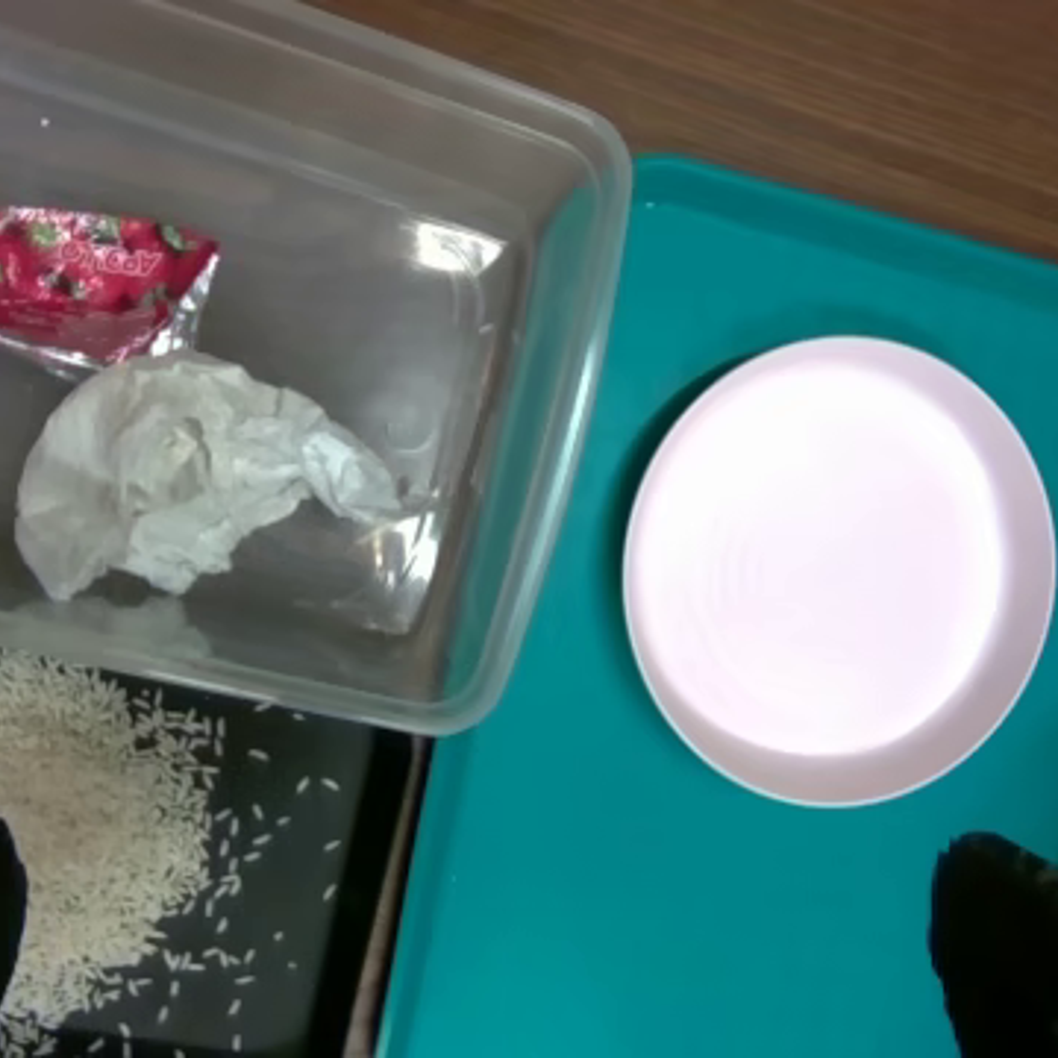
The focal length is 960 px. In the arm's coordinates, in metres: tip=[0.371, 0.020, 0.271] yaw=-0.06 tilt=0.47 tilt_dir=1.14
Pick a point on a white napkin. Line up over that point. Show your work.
White napkin: at (180, 456)
Spot straight below the gripper: (349, 606)
Error right in the image ≈ -0.059 m
Error up in the image ≈ 0.055 m
Image right, in the arm's axes = (cos(yaw), sin(yaw)) = (cos(-0.06), sin(-0.06)) = (0.998, -0.060)
Image up, in the arm's axes = (-sin(yaw), cos(yaw)) = (0.060, 0.998)
Move = error right · image right + error up · image up = -0.059 · (0.998, -0.060) + 0.055 · (0.060, 0.998) = (-0.056, 0.058) m
Goal = tip + move = (0.371, 0.020) + (-0.056, 0.058) = (0.315, 0.078) m
Length of the move = √((-0.056)² + 0.058²) = 0.081 m
Already lined up (within 0.02 m)? 0.081 ≥ 0.02, so no
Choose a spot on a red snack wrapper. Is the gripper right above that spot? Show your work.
Red snack wrapper: at (72, 283)
Spot straight below the gripper: (349, 606)
Error right in the image ≈ -0.097 m
Error up in the image ≈ 0.113 m
Image right, in the arm's axes = (cos(yaw), sin(yaw)) = (cos(-0.06), sin(-0.06)) = (0.998, -0.060)
Image up, in the arm's axes = (-sin(yaw), cos(yaw)) = (0.060, 0.998)
Move = error right · image right + error up · image up = -0.097 · (0.998, -0.060) + 0.113 · (0.060, 0.998) = (-0.090, 0.119) m
Goal = tip + move = (0.371, 0.020) + (-0.090, 0.119) = (0.281, 0.139) m
Length of the move = √((-0.090)² + 0.119²) = 0.149 m
Lined up (within 0.02 m)? 0.149 ≥ 0.02, so no
